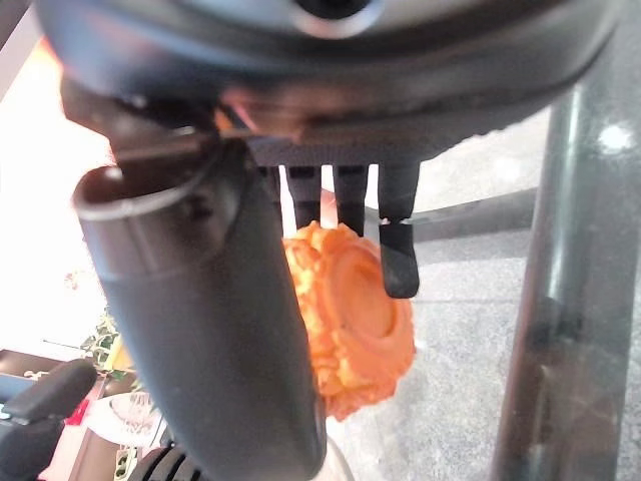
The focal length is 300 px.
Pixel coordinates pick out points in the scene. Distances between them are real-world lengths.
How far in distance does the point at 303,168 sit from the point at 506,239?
0.529m

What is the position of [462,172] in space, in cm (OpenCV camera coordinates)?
(30.4, -16.9, 65.5)

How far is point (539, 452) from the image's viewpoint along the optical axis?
5.58 inches

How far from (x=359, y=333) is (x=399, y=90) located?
89 mm

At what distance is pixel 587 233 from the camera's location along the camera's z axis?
0.543 ft

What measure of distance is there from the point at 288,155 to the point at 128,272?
3.9cm

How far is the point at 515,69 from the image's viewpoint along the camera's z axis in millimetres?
45

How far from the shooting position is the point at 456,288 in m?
0.584

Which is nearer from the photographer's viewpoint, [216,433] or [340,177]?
[216,433]

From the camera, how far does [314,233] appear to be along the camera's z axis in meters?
0.124

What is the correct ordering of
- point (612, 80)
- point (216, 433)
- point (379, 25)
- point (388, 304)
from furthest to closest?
1. point (612, 80)
2. point (388, 304)
3. point (216, 433)
4. point (379, 25)

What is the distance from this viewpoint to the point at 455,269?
1.960 ft

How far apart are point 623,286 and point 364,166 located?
133 mm

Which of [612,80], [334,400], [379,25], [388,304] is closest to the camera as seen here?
[379,25]

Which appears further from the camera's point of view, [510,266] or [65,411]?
[510,266]

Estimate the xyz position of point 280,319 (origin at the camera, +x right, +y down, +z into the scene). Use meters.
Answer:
(-0.008, 0.014, 0.063)

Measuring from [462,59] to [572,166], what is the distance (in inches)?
7.94

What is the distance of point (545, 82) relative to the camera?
0.049 metres

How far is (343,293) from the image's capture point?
0.116 m

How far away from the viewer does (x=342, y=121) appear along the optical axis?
0.166 feet

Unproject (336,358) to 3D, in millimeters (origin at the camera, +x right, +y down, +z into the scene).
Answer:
(5, 39, 110)

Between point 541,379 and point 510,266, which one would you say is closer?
point 541,379
